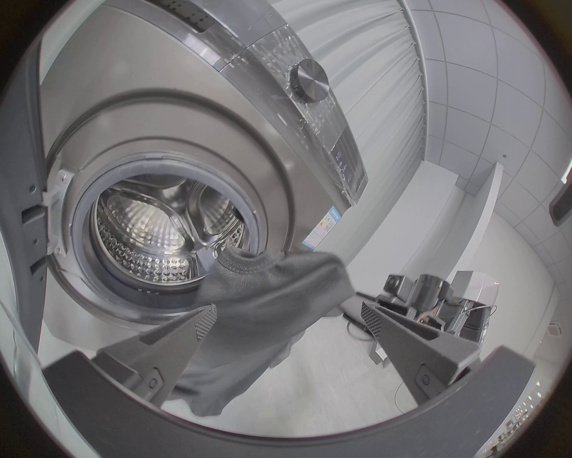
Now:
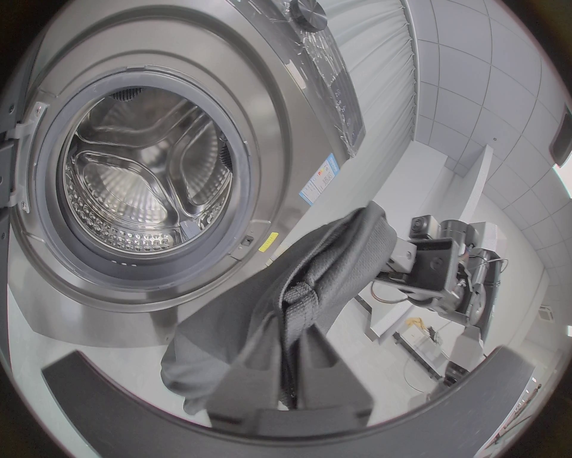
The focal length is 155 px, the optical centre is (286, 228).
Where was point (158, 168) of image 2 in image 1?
[178, 203]
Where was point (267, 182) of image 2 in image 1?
[273, 237]
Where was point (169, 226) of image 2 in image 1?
[186, 252]
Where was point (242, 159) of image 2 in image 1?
[252, 223]
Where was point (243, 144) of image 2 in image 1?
[252, 213]
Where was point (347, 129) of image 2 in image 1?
[348, 185]
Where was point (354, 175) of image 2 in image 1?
[363, 200]
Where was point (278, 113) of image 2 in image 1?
[282, 183]
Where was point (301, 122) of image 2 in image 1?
[303, 188]
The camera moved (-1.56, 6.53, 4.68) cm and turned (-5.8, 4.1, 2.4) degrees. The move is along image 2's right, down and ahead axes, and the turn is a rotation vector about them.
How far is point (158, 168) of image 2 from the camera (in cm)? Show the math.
Same point in image 1: (178, 203)
Lens distortion: too large to triangulate
Depth by eye ≈ 33.9 cm
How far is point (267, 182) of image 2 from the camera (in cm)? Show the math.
Same point in image 1: (273, 237)
Lens distortion: small
With the camera's turn undone = (273, 237) rotated by (5.8, -4.1, -2.4) degrees = (262, 222)
Shift in y = 222 - 182 = 40 px
Pixels from centre = 222 - 228 = -6 px
Depth = (focal length * move down - pixels from centre * move ahead) / shift = (155 * 6.53 - (-6) * 4.68) / 40 = (1012.15 - (-28.08)) / 40 = 1040.23 / 40 = 26.0 cm
